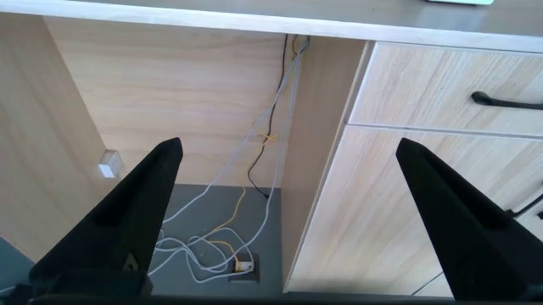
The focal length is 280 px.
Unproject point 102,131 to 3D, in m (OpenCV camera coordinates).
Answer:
(-0.668, -0.109, 1.125)

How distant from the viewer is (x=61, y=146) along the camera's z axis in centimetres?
92.6

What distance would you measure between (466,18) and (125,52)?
88.2 centimetres

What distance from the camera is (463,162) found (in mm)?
485

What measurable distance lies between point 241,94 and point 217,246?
606 millimetres

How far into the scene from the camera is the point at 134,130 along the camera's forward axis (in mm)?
1116

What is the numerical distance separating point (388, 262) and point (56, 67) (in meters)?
1.126

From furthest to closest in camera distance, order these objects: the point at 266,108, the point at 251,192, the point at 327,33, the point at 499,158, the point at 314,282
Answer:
1. the point at 251,192
2. the point at 266,108
3. the point at 314,282
4. the point at 499,158
5. the point at 327,33

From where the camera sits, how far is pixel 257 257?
3.746ft

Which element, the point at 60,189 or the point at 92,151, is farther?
the point at 92,151

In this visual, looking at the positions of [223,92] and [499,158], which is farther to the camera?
[223,92]

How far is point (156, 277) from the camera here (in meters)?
1.091

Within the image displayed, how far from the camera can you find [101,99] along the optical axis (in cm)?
101.3

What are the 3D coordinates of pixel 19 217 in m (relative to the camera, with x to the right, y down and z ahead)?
(-0.700, 0.157, 0.800)

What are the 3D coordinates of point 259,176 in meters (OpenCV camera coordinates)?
(-0.065, 0.077, 1.290)

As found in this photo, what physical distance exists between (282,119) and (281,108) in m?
0.055

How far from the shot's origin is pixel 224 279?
3.573 ft

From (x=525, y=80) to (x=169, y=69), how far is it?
2.869ft

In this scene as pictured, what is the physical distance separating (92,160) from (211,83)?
0.555 m

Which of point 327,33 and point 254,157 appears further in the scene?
point 254,157

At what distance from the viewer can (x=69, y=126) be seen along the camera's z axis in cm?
95.9

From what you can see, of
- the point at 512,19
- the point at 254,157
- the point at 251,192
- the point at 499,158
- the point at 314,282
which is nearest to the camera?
the point at 512,19

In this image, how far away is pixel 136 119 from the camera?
3.528 ft
